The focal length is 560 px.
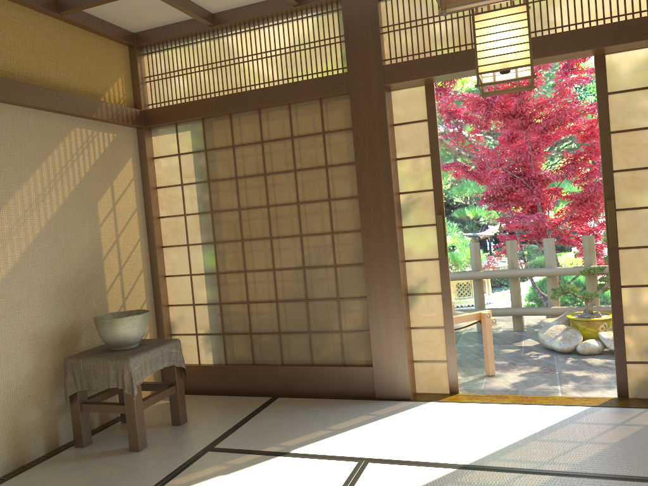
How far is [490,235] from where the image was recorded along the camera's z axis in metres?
9.81

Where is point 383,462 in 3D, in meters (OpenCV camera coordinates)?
(0.32, 1.18, 3.00)

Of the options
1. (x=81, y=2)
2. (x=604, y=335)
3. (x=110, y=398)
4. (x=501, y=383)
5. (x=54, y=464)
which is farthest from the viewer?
(x=604, y=335)

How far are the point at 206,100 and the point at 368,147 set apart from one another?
4.54ft

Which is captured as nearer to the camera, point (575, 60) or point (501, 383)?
point (501, 383)

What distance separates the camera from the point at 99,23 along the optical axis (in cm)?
422

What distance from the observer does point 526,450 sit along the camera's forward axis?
9.85 feet

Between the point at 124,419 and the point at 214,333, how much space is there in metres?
0.95

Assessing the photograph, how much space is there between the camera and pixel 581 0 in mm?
3524

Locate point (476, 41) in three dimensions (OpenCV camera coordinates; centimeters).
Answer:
(63, -83, 230)

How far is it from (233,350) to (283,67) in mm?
2275

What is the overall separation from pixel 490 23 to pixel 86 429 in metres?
3.34

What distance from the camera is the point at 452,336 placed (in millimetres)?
4048

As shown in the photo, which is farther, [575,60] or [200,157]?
[575,60]

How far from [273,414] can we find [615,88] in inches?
123

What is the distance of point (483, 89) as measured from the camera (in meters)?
2.40

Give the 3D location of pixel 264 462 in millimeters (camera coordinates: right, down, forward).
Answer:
(-332, 1229, 3145)

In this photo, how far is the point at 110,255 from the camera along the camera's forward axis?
426cm

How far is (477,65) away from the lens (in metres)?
2.30

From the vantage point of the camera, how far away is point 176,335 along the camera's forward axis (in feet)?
15.6

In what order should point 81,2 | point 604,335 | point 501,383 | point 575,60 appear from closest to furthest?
1. point 81,2
2. point 501,383
3. point 604,335
4. point 575,60

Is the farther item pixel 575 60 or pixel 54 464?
pixel 575 60

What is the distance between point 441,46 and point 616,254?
5.92ft
